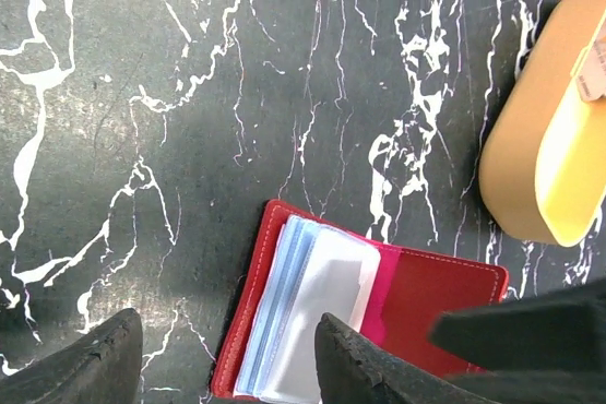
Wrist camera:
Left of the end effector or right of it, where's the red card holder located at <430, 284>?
Right for the red card holder located at <430, 284>.
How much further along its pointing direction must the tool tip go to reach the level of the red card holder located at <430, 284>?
Something like 7.0 centimeters.
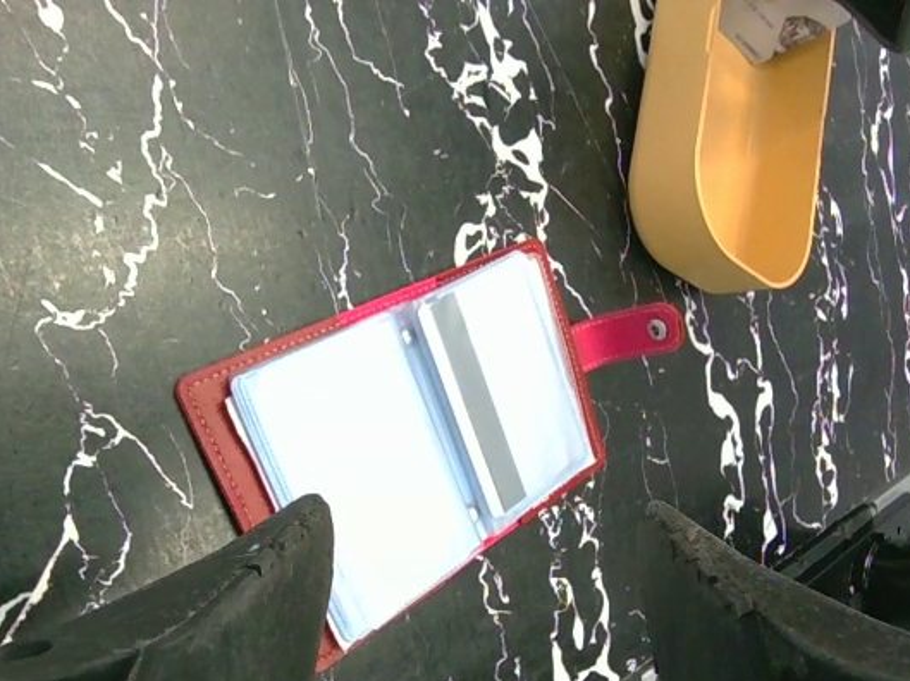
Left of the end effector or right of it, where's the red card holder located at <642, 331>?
Right for the red card holder.
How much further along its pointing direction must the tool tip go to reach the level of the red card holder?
Something like 14.5 centimeters.
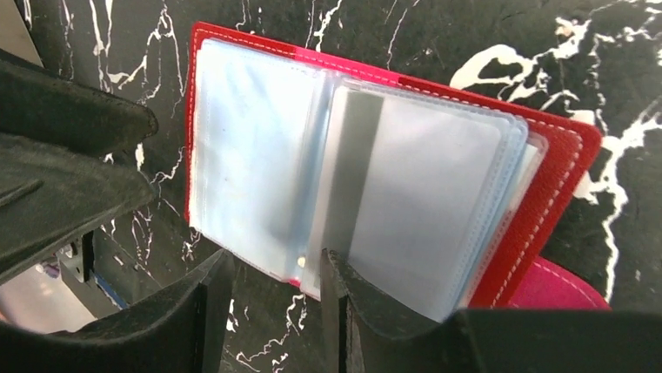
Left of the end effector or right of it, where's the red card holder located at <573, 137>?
Right for the red card holder.
